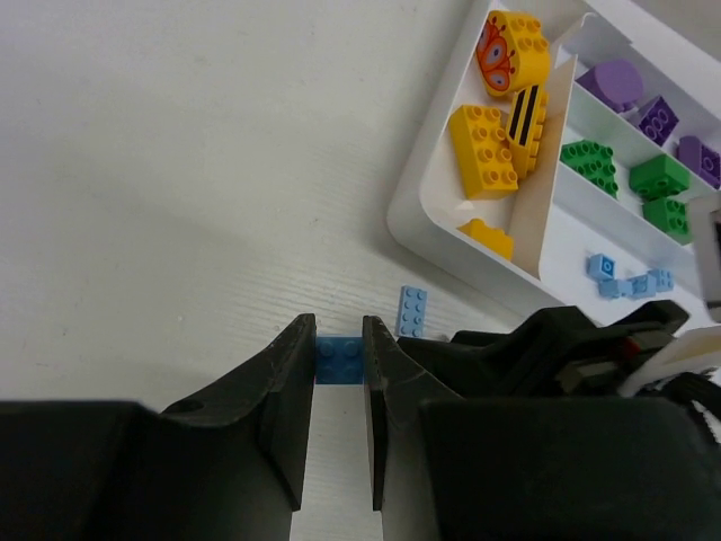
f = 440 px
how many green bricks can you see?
three green bricks
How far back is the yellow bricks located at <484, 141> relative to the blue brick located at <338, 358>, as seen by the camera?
The yellow bricks located at <484, 141> is farther from the camera than the blue brick located at <338, 358> by 164 millimeters.
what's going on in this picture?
a black gripper is holding a small blue brick over a pale surface, next to a white divided tray of toy bricks sorted by colour.
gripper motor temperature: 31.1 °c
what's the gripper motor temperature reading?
31.1 °c
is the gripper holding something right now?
yes, it is
